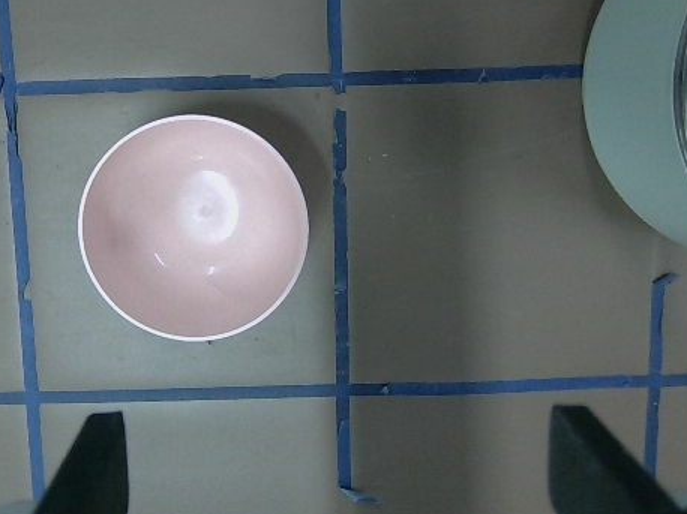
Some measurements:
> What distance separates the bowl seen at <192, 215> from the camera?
51.3 centimetres
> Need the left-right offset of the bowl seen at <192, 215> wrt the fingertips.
left 7.8 centimetres
